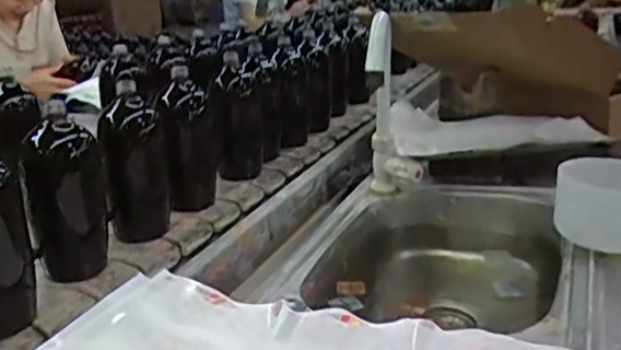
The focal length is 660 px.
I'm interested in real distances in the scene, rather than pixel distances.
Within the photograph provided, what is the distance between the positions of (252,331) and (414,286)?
0.441m

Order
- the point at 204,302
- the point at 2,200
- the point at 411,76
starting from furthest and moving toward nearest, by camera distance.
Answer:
the point at 411,76 → the point at 204,302 → the point at 2,200

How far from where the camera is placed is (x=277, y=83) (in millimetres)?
1218

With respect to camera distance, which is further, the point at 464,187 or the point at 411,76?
the point at 411,76

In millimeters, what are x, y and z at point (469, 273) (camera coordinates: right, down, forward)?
(252, 157, 1047)

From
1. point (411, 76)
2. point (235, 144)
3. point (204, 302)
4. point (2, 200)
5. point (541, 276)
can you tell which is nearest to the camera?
point (2, 200)

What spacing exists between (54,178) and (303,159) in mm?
560

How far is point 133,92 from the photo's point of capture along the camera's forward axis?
85.3 cm

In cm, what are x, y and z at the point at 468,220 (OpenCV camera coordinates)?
(25.7, 7.4, 107.4)

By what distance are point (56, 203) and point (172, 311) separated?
0.638ft

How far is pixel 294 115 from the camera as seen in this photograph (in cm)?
129.5

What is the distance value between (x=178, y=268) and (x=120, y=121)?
209 millimetres

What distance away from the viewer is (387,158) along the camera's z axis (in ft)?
3.515

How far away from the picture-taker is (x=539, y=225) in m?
1.017

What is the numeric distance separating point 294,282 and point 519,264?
1.253ft

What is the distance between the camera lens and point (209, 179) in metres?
1.009

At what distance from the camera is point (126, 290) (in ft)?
2.345

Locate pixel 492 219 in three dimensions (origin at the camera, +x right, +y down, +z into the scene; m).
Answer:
(0.291, 0.071, 1.057)

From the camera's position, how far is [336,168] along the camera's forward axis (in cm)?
117.7

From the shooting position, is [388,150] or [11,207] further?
[388,150]

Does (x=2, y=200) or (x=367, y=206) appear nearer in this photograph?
(x=2, y=200)

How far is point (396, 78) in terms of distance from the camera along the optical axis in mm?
2164

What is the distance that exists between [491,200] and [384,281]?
0.708 feet
